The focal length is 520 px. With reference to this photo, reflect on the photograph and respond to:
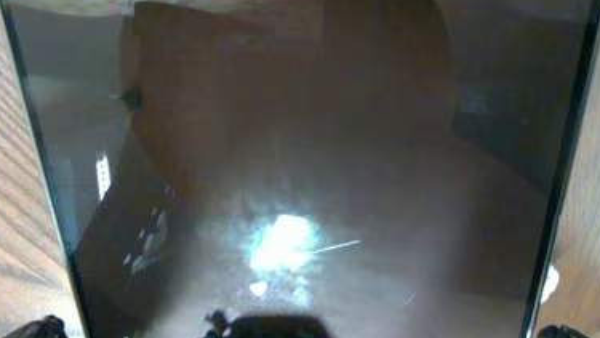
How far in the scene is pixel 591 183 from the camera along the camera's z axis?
1.432 ft

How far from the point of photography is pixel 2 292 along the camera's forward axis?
0.935ft

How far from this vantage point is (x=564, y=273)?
1.900 feet

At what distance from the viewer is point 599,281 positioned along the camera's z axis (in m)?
0.646

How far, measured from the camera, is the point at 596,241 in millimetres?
542
